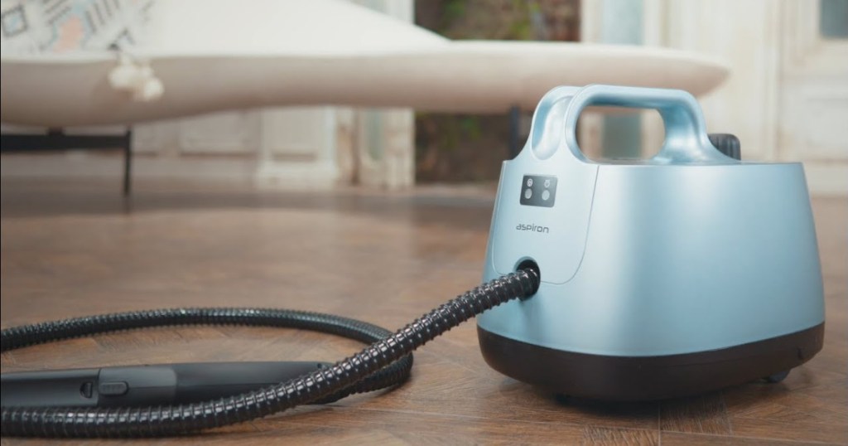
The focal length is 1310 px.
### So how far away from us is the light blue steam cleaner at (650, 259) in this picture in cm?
110.2

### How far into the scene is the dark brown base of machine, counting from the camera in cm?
111.1

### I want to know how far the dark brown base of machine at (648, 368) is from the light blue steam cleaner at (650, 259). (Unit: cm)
9.4

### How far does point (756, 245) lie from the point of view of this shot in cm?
116.1

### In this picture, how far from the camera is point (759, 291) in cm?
116.4

